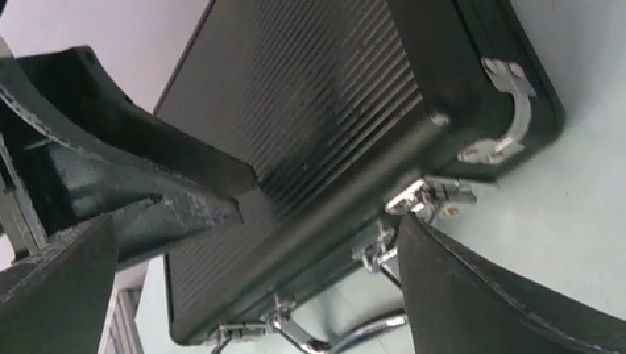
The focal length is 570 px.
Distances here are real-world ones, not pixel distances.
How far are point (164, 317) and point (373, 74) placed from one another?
473mm

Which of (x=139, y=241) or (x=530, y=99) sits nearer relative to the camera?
(x=530, y=99)

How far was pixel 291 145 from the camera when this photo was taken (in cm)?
27.4

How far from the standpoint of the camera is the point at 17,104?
0.217 metres

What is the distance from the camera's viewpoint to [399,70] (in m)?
0.208

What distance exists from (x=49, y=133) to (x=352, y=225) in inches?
5.19

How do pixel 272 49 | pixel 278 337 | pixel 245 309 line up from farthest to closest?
pixel 278 337, pixel 245 309, pixel 272 49

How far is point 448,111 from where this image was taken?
0.632ft

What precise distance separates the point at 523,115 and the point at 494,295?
0.397ft

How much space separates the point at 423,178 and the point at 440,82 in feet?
0.129

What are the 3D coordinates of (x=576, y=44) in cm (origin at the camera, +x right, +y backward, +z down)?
(9.9, -22.2, -5.0)

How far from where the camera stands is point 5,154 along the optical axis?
0.737 ft

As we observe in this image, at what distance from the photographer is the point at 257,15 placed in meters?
0.322

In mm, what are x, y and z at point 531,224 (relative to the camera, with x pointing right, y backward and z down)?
(86, -234, 19)

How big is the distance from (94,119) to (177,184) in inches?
3.45

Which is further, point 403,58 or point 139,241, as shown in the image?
point 139,241

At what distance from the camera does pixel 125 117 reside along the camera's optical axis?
0.955 ft

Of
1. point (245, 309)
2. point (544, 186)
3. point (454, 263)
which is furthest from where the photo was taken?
point (245, 309)

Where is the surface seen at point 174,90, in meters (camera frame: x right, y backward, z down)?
(-0.108, -0.432, -0.067)

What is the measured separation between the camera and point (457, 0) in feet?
0.712

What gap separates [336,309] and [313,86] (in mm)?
144

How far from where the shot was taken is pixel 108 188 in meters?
0.236

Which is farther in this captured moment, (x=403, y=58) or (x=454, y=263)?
(x=403, y=58)
